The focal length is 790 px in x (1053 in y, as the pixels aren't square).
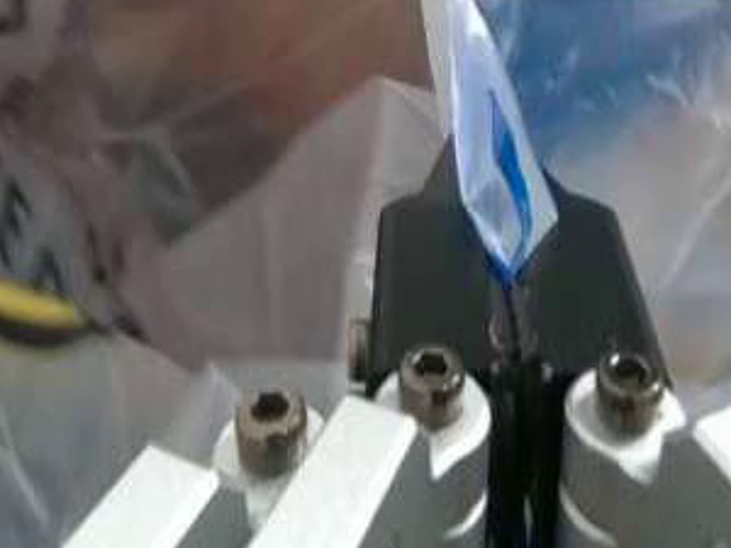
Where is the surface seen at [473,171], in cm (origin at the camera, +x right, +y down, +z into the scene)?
(1.6, -1.1, 11.3)

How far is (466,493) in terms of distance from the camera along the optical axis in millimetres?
90

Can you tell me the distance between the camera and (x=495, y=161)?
0.115 m

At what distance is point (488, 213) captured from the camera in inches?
4.37

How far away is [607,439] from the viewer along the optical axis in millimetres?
86

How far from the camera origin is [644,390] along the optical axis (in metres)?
0.086

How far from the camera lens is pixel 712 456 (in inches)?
2.88

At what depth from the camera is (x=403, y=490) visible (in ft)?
0.256

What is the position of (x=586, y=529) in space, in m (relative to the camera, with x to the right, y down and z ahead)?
(0.025, 0.022, 0.091)

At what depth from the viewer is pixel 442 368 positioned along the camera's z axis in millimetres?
93

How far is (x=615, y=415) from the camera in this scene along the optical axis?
0.283 ft
